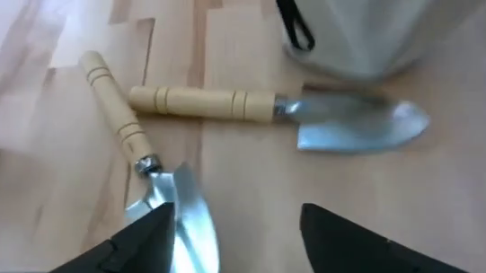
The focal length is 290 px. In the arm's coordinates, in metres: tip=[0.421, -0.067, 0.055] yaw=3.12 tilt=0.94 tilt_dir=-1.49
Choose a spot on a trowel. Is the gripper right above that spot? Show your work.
Trowel: at (352, 120)
Where the gripper would land: (245, 248)
Offset right in the picture ≈ 0.067 m
Offset up in the picture ≈ 0.067 m
Picture right, in the arm's axes = (cos(yaw), sin(yaw)) = (cos(3.12), sin(3.12)) = (-1.000, 0.022)
Picture up, in the arm's axes = (-sin(yaw), cos(yaw)) = (-0.022, -1.000)
Move = offset right · picture right + offset up · picture up = 0.067 · (-1.000, 0.022) + 0.067 · (-0.022, -1.000) = (-0.068, -0.066) m
Target = tip + move = (0.421, -0.067) + (-0.068, -0.066) = (0.353, -0.133) m
Distance to move = √((-0.068)² + (-0.066)²) = 0.095 m
Lined up (within 0.02 m)? 0.095 ≥ 0.02, so no
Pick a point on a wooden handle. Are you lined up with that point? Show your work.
Wooden handle: at (181, 101)
Where the gripper would land: (245, 248)
Offset right in the picture ≈ -0.035 m
Offset up in the picture ≈ 0.091 m
Picture right, in the arm's axes = (cos(yaw), sin(yaw)) = (cos(3.12), sin(3.12)) = (-1.000, 0.022)
Picture up, in the arm's axes = (-sin(yaw), cos(yaw)) = (-0.022, -1.000)
Move = offset right · picture right + offset up · picture up = -0.035 · (-1.000, 0.022) + 0.091 · (-0.022, -1.000) = (0.033, -0.092) m
Target = tip + move = (0.421, -0.067) + (0.033, -0.092) = (0.454, -0.159) m
Distance to move = √(0.033² + (-0.092)²) = 0.098 m
Lined up (within 0.02 m)? 0.098 ≥ 0.02, so no
